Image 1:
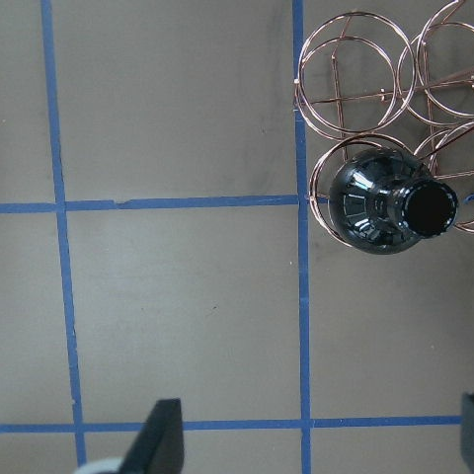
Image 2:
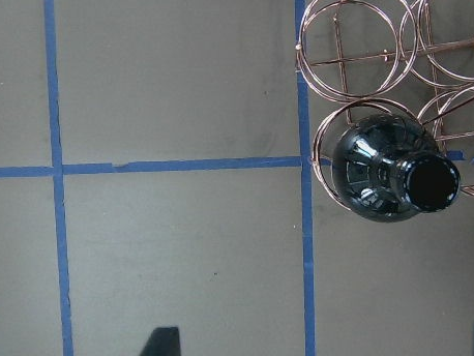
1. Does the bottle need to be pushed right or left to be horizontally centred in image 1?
left
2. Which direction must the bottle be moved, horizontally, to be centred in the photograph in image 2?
left
